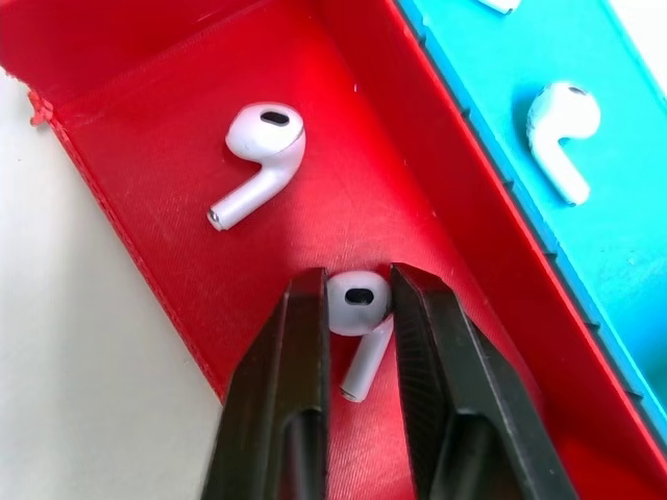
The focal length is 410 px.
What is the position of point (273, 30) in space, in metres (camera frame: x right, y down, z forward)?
(-0.015, -0.060, 0.114)

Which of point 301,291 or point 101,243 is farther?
point 101,243

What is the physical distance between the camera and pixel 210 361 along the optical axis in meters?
0.106

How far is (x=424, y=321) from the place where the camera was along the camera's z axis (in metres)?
0.071

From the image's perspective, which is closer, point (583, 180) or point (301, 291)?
point (301, 291)

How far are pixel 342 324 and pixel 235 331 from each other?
31mm

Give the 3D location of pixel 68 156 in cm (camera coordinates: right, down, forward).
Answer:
(-6.8, -2.3, 10.6)

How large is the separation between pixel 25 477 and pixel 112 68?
0.103 m

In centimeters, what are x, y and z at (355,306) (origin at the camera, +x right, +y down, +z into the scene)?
(0.6, 1.3, 9.2)

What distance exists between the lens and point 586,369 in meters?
0.092

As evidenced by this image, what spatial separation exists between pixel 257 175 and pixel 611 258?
0.355 feet

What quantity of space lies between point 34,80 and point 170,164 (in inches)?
1.33

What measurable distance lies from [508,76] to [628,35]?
46 mm

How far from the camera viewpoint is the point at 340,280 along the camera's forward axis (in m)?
0.097

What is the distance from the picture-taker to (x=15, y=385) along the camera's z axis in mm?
100

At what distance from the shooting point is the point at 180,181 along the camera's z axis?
10.8 cm

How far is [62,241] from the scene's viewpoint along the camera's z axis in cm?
10.4

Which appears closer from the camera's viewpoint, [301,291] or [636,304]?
[301,291]

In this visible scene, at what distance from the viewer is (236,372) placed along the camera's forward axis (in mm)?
64

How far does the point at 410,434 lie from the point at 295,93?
3.50 inches

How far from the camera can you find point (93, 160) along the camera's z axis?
10.7cm
